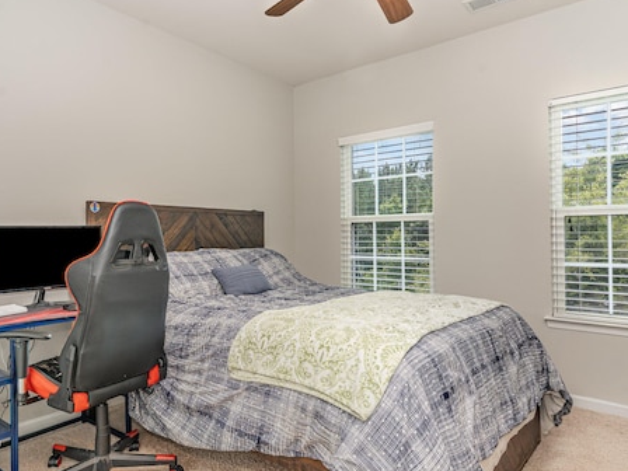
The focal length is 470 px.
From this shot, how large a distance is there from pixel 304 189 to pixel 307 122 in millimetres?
687

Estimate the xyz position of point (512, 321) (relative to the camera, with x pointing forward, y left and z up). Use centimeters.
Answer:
(253, -102, -45)

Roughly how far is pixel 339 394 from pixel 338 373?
3.0 inches

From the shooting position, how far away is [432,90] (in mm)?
3972

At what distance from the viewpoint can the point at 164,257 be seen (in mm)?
2063

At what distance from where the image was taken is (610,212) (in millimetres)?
3309

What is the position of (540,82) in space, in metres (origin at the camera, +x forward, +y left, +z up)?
(3.51, -1.61, 1.10)

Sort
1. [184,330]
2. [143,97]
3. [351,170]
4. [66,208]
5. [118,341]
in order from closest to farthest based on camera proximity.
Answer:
[118,341] → [184,330] → [66,208] → [143,97] → [351,170]

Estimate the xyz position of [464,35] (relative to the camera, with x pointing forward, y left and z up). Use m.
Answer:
(3.79, -1.17, 1.57)

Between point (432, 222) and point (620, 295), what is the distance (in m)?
1.37

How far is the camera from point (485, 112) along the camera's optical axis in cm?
373

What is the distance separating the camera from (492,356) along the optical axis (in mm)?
2172

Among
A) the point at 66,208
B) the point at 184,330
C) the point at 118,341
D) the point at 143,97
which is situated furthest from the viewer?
the point at 143,97

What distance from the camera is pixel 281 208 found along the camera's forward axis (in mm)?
4682

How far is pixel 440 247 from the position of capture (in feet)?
13.0

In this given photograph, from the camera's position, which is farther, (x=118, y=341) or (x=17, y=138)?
(x=17, y=138)

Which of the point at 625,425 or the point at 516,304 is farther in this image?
the point at 516,304

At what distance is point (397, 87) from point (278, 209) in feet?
5.18

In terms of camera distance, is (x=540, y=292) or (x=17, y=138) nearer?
(x=17, y=138)

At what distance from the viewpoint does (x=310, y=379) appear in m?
1.88

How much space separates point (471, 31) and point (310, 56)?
1.30 meters

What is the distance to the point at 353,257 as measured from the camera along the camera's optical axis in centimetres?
451

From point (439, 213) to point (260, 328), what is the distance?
2.32 meters
